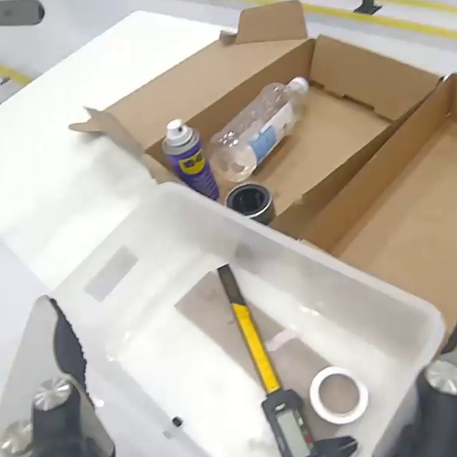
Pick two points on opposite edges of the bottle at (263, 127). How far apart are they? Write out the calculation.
Actual size ≈ 6.5 cm
Opposite edges: (244, 109), (279, 142)
Apparent size = √((279 - 244)² + (142 - 109)²) = 48 px
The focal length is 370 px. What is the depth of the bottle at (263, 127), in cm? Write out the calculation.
Distance from the camera = focal length · actual size / apparent size = 370 · 6.5 / 48 = 50.1 cm
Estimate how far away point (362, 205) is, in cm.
41.7
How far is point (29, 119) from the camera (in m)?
0.71
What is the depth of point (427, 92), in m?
0.45
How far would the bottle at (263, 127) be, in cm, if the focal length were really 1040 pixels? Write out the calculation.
Distance from the camera = focal length · actual size / apparent size = 1040 · 6.5 / 48 = 140.8 cm
